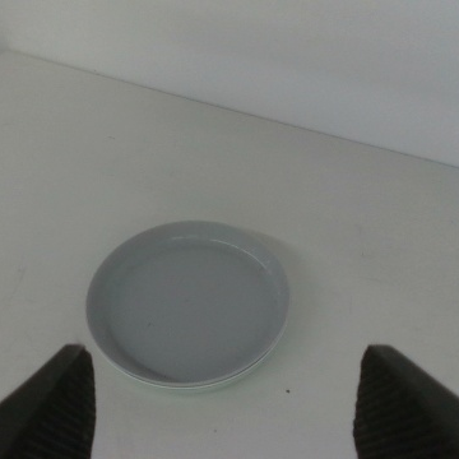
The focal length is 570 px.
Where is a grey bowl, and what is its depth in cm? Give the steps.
Position in the image: (189, 291)
Edges: (87, 305), (287, 305)
Span in pixels = 287 - 87 = 200 px
Physical span ≈ 18.2 cm
Distance from the camera = focal length × physical span / span in pixels = 570 × 18.2 / 200 = 51.9 cm
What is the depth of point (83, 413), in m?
0.107
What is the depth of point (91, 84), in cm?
83.1
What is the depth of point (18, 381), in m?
0.496
